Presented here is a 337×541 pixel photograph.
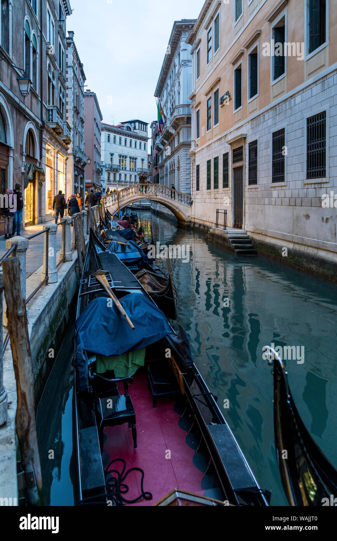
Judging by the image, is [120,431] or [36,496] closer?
[36,496]

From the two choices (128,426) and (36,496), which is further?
(128,426)

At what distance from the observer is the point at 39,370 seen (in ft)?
14.1

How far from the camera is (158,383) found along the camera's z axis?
3.73 m

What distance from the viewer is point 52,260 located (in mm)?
5891

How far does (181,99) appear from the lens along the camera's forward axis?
97.0ft

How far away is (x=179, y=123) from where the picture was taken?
29.3 m

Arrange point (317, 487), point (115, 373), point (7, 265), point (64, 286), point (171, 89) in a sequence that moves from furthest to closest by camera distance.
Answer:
point (171, 89), point (64, 286), point (115, 373), point (7, 265), point (317, 487)

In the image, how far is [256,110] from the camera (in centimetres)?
1267

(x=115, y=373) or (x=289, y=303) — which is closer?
(x=115, y=373)

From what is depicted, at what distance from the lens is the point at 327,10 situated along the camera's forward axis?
8234 mm

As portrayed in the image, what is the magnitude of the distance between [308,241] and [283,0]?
6160mm

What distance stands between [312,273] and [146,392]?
6444 millimetres

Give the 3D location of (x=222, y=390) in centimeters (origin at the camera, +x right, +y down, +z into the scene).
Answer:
(58, 128, 434)

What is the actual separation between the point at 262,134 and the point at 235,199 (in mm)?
3448

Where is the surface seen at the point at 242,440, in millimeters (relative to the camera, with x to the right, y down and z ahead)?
(628, 1443, 3473)

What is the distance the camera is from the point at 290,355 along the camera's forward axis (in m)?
5.21

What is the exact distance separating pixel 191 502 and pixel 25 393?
1180 mm

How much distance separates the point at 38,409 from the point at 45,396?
307mm

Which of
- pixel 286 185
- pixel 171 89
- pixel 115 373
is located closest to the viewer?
pixel 115 373

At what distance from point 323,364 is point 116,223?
13.5 meters

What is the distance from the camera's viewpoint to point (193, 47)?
70.9 feet

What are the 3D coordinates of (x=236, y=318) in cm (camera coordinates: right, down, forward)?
(115, 81, 691)
